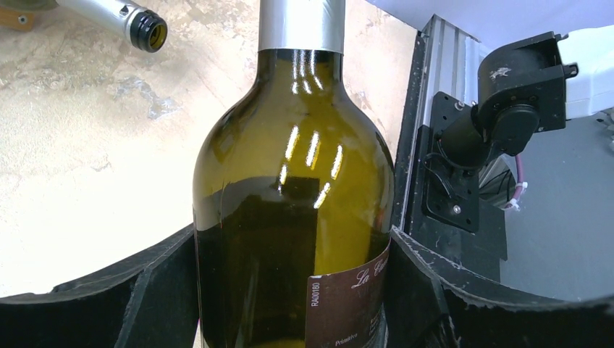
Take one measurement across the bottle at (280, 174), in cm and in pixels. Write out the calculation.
Physical size ~ 6.8 cm
Edges: (194, 174), (392, 174)
Size in the image = 392 - 194 = 198 px
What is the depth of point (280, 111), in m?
0.095
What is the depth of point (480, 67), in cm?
32.0
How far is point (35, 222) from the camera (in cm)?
22.0
